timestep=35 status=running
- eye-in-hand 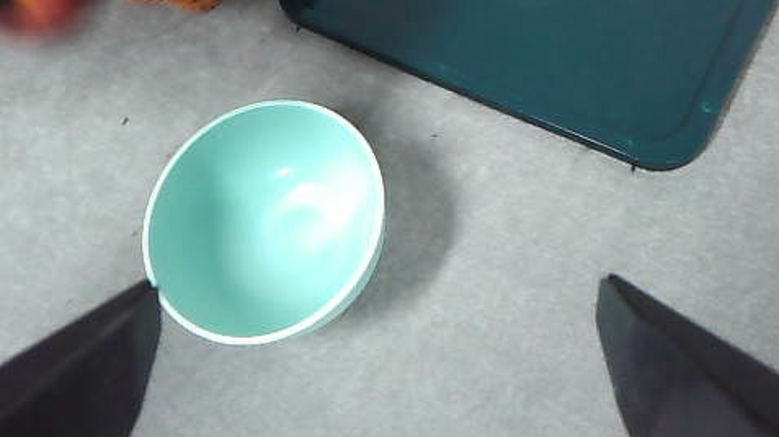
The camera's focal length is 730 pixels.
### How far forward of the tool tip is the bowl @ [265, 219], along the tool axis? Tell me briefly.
Still 25.4cm.

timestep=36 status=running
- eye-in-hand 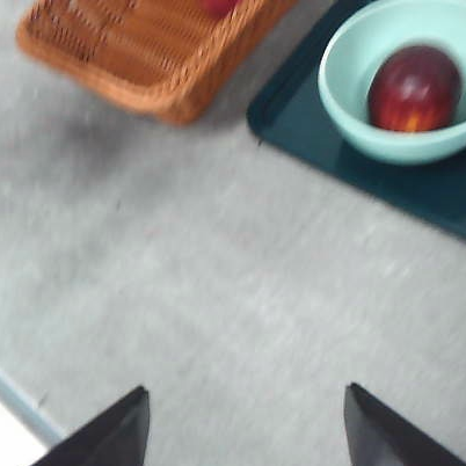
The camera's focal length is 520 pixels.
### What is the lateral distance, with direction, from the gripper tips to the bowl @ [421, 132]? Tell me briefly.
Around 10.9cm right.

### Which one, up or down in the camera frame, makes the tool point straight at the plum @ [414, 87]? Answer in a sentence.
Shift up, then it points at the plum @ [414, 87].

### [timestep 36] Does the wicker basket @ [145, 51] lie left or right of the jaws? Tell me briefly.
Easy: left.

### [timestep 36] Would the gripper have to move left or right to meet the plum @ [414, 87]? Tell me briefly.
Right.

